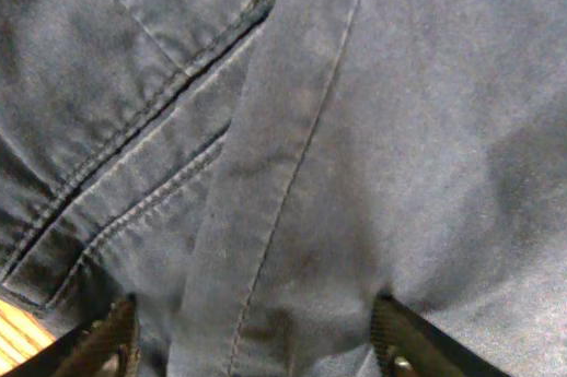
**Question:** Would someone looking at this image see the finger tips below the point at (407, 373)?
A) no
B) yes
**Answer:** A) no

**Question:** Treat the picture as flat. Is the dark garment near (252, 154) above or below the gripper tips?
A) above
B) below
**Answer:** A) above

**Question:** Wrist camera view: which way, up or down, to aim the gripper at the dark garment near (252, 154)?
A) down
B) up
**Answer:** B) up

